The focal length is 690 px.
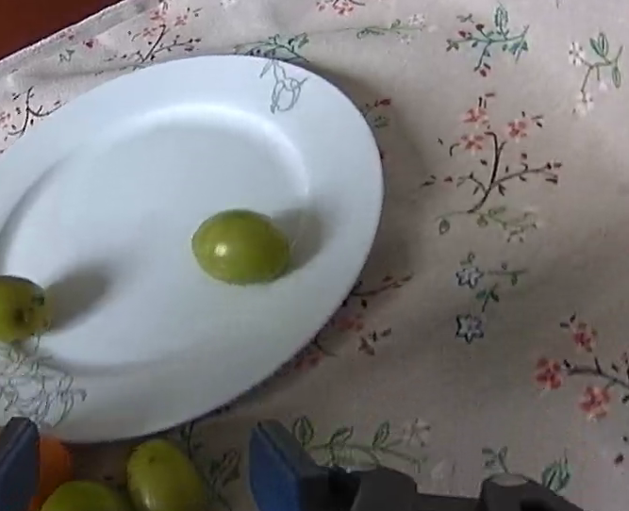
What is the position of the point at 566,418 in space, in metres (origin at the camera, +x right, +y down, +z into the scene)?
(0.080, 0.049, 0.205)

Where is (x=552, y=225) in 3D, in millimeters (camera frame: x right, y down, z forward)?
(88, -11, 248)

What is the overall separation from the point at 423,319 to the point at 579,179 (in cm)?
8.9

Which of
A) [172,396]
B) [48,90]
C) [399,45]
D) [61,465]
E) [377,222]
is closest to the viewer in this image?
[61,465]

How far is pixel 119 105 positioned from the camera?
1.124 feet

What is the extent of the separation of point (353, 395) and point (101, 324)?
10.4 centimetres

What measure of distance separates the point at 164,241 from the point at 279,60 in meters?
0.12

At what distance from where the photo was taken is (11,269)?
29.4 centimetres

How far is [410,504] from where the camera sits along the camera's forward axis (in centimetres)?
8.8

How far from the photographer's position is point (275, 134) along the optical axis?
0.31m

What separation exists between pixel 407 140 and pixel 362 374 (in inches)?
4.54

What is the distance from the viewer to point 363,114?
0.32m

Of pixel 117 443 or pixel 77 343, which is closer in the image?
pixel 117 443

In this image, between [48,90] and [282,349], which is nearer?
[282,349]

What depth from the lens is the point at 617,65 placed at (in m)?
0.25

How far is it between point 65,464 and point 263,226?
0.11 meters

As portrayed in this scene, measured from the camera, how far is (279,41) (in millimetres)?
354

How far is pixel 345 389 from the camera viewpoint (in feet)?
0.74

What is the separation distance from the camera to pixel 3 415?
232 mm

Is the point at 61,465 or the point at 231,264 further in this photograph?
the point at 231,264

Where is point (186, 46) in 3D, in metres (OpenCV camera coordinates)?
(-0.069, -0.118, 0.380)

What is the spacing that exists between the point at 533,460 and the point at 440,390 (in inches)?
1.53

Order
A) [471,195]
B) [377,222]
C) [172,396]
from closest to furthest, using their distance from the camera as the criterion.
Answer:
[172,396], [377,222], [471,195]
